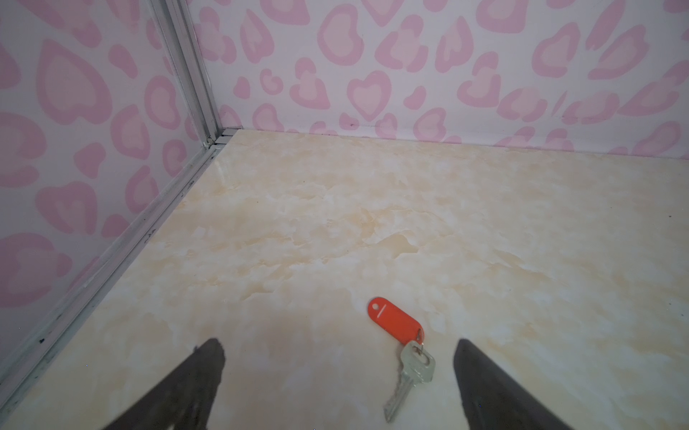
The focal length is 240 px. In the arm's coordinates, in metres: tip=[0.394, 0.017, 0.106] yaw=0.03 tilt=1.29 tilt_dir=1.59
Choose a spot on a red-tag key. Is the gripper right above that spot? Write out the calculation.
Red-tag key: at (395, 325)
Spot straight below the gripper: (328, 412)
Error right in the picture ≈ 0.054 m
Error up in the picture ≈ 0.052 m
Picture right, in the arm's axes = (cos(yaw), sin(yaw)) = (cos(0.03), sin(0.03)) = (1.000, 0.030)
Picture up, in the arm's axes = (-sin(yaw), cos(yaw)) = (-0.030, 1.000)
Move = error right × picture right + error up × picture up = 0.054 × (1.000, 0.030) + 0.052 × (-0.030, 1.000) = (0.052, 0.054) m
New position = tip + move = (0.394, 0.017) + (0.052, 0.054) = (0.446, 0.071) m
Distance to move = √(0.052² + 0.054²) = 0.075 m
Lined up (within 0.02 m)? 0.075 ≥ 0.02, so no
